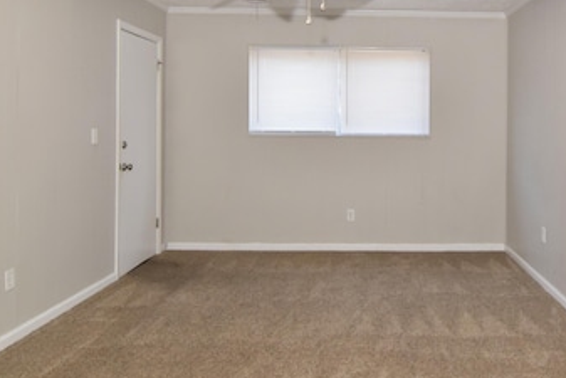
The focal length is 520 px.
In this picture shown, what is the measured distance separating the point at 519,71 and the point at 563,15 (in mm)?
1108

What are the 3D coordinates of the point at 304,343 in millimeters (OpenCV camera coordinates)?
(150, 881, 3180)

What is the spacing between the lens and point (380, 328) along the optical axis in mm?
3321

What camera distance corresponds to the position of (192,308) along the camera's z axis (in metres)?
3.87

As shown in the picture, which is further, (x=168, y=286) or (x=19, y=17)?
(x=168, y=286)

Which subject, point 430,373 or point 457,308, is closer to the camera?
point 430,373

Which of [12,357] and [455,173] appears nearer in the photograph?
[12,357]

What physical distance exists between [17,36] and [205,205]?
2559mm

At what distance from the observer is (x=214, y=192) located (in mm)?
5436

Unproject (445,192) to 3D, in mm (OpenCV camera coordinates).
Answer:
(1627, 39, 5063)

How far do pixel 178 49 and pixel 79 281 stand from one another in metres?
2.37

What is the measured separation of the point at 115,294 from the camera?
13.8ft

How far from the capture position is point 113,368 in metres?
3.03

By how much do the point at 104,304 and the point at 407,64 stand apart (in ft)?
10.8

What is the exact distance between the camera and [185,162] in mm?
5448

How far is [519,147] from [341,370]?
9.07 ft

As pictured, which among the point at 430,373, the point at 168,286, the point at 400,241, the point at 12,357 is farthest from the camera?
the point at 400,241

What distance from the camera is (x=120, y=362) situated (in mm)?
3100

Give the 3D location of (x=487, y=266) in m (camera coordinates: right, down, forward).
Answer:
(1.82, 0.69, 4.52)

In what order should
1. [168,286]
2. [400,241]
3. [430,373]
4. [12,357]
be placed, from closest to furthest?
1. [430,373]
2. [12,357]
3. [168,286]
4. [400,241]

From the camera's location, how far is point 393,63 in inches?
197

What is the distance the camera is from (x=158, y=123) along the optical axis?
526 cm

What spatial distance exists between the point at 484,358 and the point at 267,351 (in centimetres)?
119
